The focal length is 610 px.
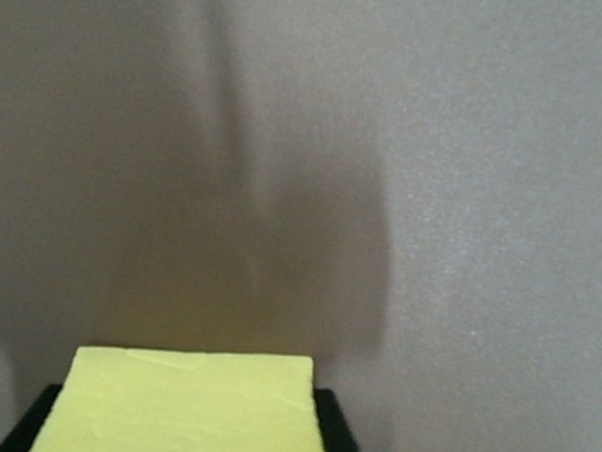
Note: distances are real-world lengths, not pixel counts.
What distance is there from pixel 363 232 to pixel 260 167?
2.9cm

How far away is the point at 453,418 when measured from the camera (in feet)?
0.546

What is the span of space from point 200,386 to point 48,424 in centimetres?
3.6

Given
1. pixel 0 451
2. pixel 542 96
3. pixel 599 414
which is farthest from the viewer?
pixel 599 414

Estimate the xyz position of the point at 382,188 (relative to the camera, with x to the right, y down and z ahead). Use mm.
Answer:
(19, -9, 146)

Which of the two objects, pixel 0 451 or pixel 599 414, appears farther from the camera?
pixel 599 414

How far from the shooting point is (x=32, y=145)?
0.455 feet

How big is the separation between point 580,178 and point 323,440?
83mm

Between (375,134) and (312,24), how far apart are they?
2.9cm

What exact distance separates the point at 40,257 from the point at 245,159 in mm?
58

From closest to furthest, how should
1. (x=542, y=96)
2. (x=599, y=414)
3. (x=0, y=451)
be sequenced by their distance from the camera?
(x=0, y=451) < (x=542, y=96) < (x=599, y=414)

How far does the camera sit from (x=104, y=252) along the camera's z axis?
14.8 cm

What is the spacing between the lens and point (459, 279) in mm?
154

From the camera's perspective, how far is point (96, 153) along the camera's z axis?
0.460 feet

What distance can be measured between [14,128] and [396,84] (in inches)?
3.51

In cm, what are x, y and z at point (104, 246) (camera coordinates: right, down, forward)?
(-4.9, 0.5, 14.8)

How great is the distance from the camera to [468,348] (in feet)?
0.525

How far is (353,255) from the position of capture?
0.151 metres

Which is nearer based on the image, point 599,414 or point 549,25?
point 549,25

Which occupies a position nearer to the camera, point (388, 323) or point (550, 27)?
point (550, 27)

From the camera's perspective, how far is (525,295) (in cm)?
15.6

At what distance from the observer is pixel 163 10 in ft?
0.429

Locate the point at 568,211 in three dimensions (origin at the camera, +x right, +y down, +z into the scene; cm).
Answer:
(6.2, -0.3, 15.0)
